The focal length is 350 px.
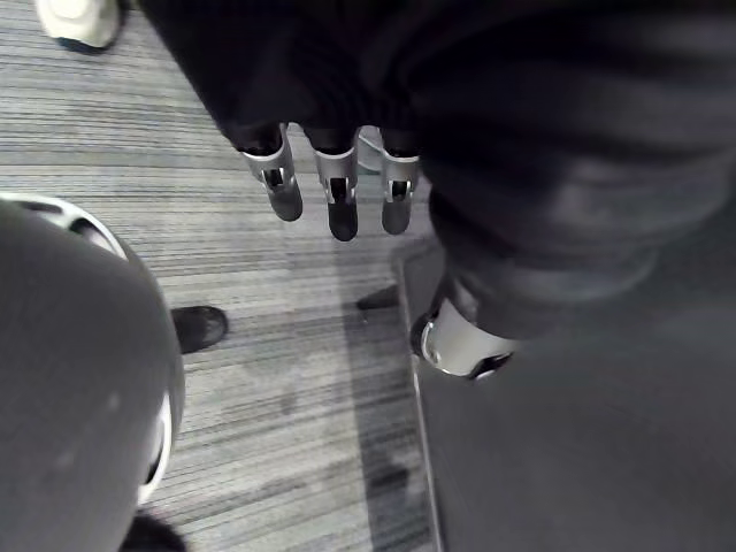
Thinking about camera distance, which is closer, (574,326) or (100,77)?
(574,326)

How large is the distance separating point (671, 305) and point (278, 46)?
19.6cm

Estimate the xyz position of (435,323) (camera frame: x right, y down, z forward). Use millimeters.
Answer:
(18, 11, 108)

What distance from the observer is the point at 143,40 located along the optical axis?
1.773 feet

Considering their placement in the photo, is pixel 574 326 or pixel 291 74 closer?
pixel 291 74

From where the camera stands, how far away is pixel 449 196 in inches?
2.67

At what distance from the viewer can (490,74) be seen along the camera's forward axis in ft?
0.155

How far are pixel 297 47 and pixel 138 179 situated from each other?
57.9 cm

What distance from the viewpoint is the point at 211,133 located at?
558 millimetres

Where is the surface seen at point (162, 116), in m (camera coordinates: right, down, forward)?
(-0.338, -0.268, 0.536)

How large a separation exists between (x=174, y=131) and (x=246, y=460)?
51.6cm

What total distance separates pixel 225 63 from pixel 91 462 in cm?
11.0

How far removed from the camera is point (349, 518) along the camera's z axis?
55.4cm

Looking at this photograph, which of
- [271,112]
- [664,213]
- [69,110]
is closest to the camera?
[664,213]

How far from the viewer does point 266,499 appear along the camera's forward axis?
516 mm

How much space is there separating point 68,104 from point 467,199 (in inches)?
26.86

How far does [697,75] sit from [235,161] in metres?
0.622

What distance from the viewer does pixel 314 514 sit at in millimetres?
537

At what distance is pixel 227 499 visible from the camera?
0.498 m

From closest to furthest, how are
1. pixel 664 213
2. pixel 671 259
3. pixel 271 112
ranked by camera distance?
pixel 664 213 → pixel 271 112 → pixel 671 259

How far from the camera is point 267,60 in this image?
0.066 m

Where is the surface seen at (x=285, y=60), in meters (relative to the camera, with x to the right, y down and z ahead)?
(-0.018, -0.043, 0.065)
